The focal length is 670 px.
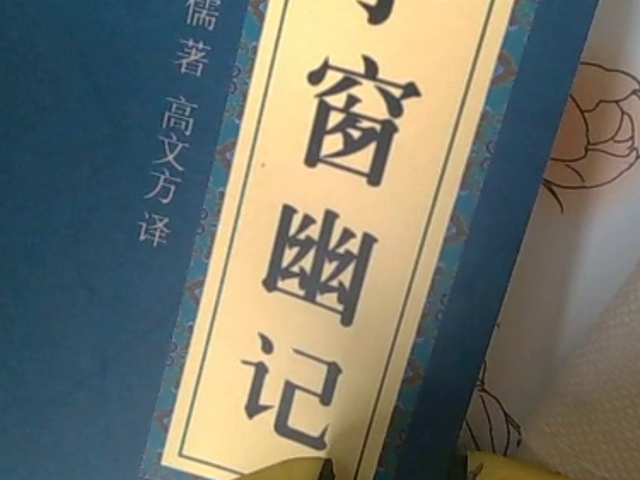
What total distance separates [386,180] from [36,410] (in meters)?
0.068

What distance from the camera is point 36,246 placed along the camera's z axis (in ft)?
0.343

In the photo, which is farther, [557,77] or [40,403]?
[40,403]

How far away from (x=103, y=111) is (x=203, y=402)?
44mm

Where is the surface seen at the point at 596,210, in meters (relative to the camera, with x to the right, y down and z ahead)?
(0.035, -0.004, 0.081)

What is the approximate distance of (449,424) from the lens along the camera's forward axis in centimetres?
8.8

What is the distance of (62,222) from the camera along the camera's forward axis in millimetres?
103

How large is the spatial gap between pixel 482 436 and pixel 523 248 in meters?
0.027

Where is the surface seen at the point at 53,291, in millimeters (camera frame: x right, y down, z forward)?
(-40, 8, 105)

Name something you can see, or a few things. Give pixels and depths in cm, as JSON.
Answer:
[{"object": "yellow title strip", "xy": [302, 190], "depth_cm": 8.9}]

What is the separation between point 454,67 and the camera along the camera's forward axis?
8.0 centimetres

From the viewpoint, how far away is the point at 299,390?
0.308 feet

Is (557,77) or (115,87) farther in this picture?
(115,87)

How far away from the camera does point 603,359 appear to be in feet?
0.257

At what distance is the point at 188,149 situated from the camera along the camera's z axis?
9.4cm

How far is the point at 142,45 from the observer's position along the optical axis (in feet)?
0.308

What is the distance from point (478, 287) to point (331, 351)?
0.072 feet
